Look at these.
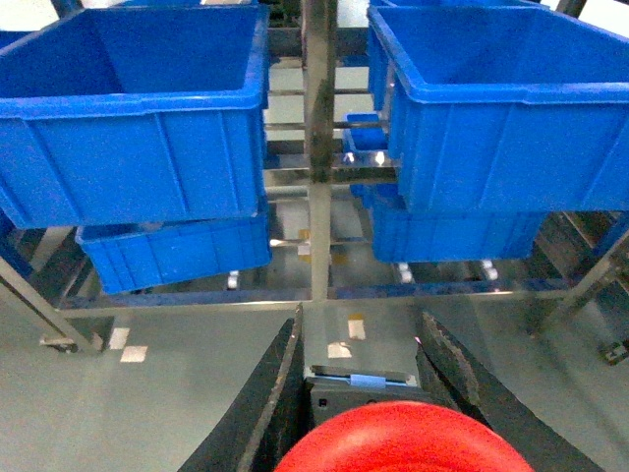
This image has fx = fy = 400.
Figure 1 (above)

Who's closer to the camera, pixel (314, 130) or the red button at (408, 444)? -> the red button at (408, 444)
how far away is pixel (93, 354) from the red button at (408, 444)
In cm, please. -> 129.5 cm
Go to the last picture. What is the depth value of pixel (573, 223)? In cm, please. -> 105.9 cm
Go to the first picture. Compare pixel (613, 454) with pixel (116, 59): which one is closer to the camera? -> pixel (116, 59)
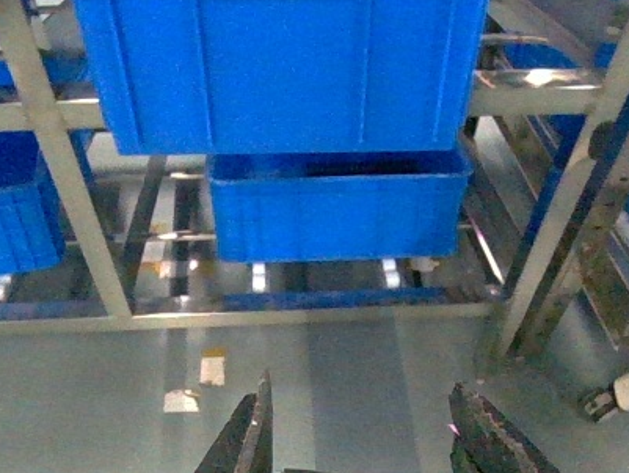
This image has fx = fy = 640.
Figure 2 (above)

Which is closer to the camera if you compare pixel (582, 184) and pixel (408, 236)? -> pixel (582, 184)
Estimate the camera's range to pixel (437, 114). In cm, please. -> 56.6 cm
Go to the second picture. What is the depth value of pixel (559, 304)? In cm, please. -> 111.7 cm
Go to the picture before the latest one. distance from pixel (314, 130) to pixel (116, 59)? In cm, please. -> 50.6 cm
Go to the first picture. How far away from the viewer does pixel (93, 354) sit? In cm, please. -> 113.5 cm
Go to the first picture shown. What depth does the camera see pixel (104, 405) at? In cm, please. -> 103.3 cm
